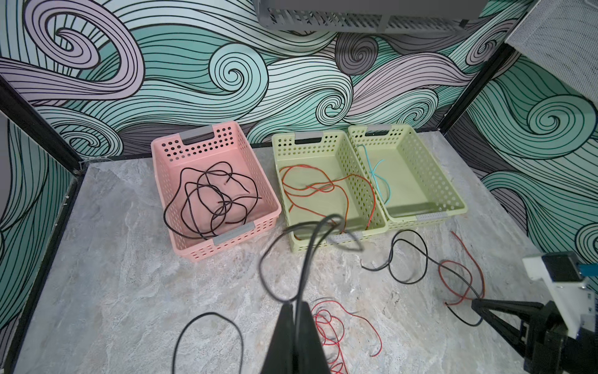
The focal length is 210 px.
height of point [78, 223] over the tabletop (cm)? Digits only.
0.0

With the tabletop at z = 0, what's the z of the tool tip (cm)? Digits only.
35.5

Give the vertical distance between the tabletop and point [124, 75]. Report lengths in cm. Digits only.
18.7

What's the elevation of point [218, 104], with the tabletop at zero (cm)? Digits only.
11.2

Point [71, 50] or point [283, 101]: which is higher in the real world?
point [71, 50]

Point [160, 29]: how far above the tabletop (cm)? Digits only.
26.9

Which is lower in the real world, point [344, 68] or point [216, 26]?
point [344, 68]

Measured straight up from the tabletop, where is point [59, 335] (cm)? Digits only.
0.0

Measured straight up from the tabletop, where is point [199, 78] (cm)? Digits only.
17.6

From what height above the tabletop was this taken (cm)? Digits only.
46.1

